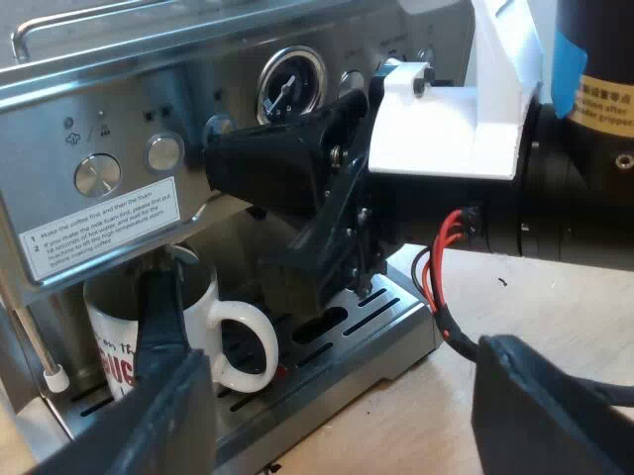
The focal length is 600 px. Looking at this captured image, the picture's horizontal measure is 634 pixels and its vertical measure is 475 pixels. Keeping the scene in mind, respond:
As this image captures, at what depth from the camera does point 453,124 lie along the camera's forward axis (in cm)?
19.8

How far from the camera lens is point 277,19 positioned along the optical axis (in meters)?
0.27

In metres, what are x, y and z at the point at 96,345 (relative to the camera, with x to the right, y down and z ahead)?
(-0.155, 0.063, 0.411)

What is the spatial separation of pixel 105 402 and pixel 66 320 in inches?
2.74

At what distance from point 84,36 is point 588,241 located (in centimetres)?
19.1

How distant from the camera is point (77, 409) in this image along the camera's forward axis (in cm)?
41.2

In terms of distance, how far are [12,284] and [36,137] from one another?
6.4 cm

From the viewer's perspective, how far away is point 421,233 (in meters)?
0.22

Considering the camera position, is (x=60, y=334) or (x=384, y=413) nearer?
(x=60, y=334)

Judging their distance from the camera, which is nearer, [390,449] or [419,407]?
[390,449]

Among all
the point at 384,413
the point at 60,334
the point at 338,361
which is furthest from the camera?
the point at 384,413

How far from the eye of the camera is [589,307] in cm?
60.2

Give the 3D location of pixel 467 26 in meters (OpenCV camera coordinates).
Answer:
(0.087, -0.139, 0.370)

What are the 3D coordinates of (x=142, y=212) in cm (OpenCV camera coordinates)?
(-8.2, -1.8, 26.9)

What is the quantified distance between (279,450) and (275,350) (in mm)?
89

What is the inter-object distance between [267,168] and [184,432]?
15.3cm

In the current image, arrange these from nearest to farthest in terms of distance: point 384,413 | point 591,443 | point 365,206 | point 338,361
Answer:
point 591,443 → point 365,206 → point 338,361 → point 384,413

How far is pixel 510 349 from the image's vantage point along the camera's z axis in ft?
0.35

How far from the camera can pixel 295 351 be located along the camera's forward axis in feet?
1.51

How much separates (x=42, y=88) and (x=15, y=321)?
220 millimetres

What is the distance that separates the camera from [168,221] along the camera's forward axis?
0.927ft

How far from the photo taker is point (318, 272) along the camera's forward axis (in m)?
0.18

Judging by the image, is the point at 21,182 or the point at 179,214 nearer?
the point at 21,182
